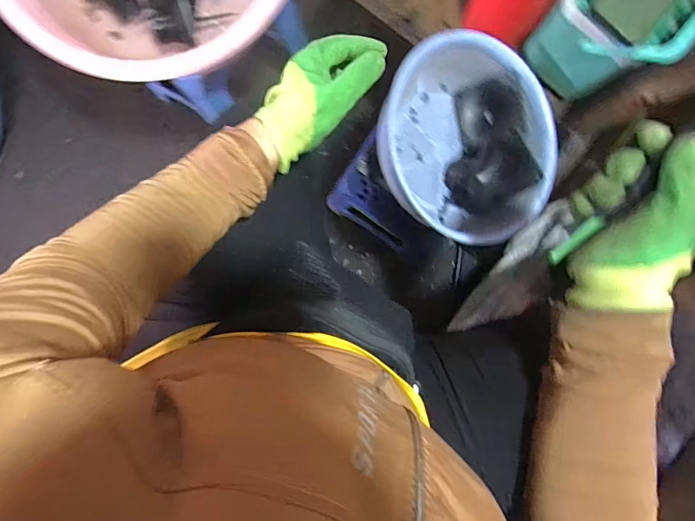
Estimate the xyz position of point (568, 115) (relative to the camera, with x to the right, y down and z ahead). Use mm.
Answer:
(362, -238, 659)

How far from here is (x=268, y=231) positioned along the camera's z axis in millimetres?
1150

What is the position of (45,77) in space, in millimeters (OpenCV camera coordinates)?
(-781, -473, 1039)

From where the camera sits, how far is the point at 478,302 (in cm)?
90.9

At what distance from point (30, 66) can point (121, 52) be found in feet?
2.14

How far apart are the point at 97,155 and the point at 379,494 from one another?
126.9 cm

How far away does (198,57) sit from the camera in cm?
52.7

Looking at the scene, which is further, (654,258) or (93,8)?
(93,8)

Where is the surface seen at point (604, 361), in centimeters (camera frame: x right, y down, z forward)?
(18.9, 7.5, 29.7)

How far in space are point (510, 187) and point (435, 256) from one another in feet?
1.74

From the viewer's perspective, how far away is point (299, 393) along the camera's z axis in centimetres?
19.2

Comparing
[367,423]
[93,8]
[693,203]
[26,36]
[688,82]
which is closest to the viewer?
[367,423]

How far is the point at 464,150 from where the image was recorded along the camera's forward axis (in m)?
0.61

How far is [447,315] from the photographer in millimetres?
990

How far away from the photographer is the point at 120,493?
4.99 inches

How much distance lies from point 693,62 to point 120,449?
0.67 metres

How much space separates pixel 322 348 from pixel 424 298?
83.8 cm

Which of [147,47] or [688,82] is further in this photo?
[147,47]

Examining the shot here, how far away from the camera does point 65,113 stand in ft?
3.54

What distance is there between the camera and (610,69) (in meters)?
0.54

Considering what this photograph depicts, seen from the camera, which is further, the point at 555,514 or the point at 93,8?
the point at 93,8

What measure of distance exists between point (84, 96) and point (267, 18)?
798 mm

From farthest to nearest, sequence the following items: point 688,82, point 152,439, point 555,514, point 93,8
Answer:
point 93,8 > point 688,82 > point 555,514 > point 152,439
